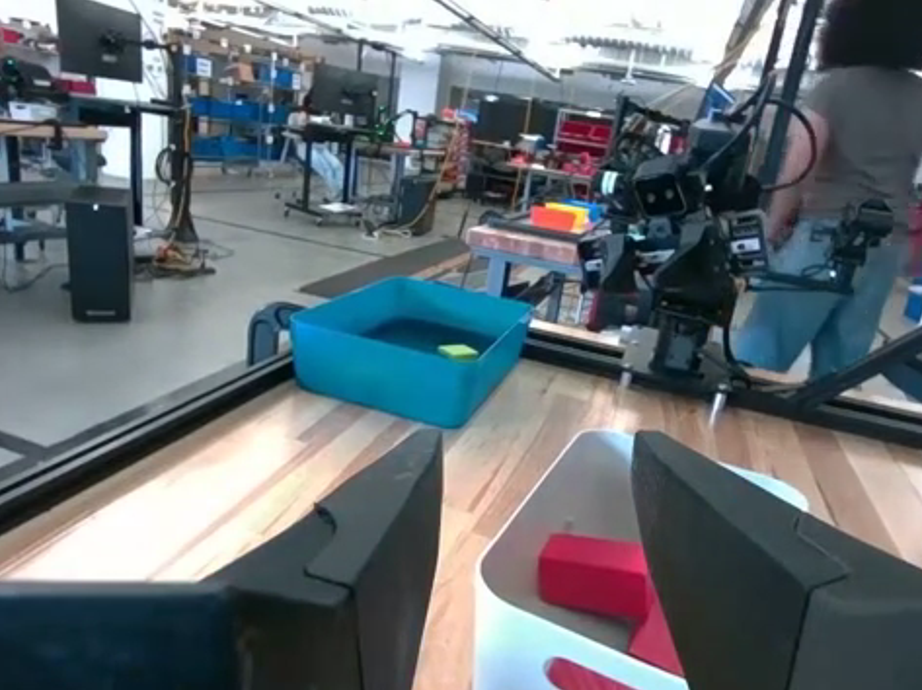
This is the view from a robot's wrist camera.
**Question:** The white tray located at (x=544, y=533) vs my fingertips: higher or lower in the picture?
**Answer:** lower

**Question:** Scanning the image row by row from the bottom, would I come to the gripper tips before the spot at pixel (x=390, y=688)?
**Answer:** no

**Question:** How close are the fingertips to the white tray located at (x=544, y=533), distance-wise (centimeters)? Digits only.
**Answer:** 27.9

